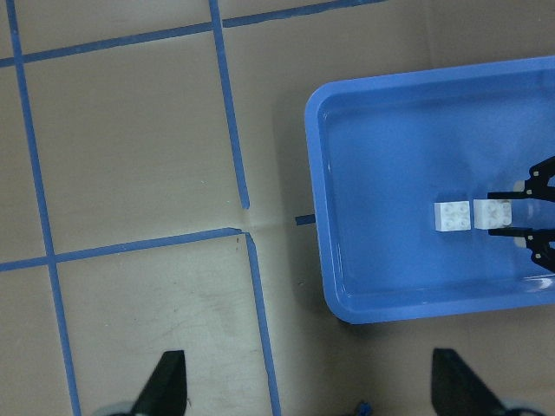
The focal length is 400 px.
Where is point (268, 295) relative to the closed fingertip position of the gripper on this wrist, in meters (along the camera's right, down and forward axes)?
(-0.027, 0.045, 0.312)

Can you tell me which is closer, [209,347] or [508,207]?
[508,207]

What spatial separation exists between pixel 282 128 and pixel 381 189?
13.5 centimetres

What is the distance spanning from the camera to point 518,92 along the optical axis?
0.46 meters

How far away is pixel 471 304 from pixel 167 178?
37.0 centimetres

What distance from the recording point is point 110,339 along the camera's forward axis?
479mm

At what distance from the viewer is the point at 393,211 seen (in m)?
0.47

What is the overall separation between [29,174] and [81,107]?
0.10 meters

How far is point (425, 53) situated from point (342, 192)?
0.19 metres

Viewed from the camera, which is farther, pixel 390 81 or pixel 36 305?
pixel 36 305

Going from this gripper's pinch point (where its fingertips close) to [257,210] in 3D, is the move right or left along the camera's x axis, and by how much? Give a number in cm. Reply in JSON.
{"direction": "left", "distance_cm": 3.9}

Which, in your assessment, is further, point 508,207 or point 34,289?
point 34,289

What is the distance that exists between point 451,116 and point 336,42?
0.16 m

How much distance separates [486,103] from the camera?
0.46 metres

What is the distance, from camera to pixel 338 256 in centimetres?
46.3

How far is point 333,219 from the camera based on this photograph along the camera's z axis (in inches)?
18.19

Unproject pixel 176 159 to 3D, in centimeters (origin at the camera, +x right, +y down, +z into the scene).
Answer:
(-12.3, -5.7, 47.1)

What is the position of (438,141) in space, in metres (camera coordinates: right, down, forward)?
(0.180, -0.076, 0.461)

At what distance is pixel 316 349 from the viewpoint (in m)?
0.47

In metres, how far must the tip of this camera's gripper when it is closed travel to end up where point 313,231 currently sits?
0.31

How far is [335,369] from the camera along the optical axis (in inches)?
18.63

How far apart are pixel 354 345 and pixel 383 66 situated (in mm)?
327

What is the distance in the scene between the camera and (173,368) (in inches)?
5.10

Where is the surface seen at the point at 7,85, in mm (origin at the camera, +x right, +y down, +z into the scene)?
(-325, -145, 474)

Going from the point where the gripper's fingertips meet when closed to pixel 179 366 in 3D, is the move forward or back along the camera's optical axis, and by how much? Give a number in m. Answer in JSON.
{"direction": "back", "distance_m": 0.026}
